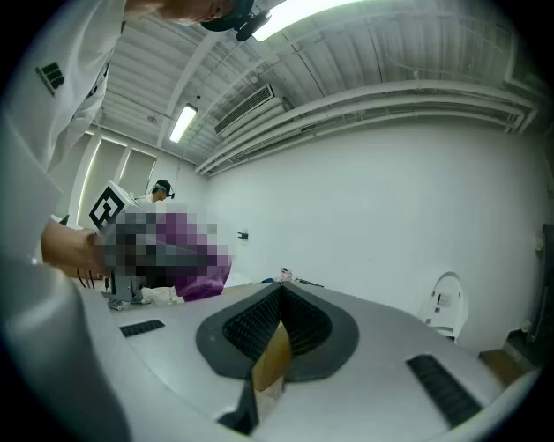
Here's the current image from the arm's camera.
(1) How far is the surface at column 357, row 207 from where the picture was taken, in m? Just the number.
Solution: 1.22
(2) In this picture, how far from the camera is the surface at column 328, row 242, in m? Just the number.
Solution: 1.35
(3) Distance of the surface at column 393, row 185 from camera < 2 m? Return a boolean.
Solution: true
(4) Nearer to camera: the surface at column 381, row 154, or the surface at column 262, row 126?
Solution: surface at column 381, row 154
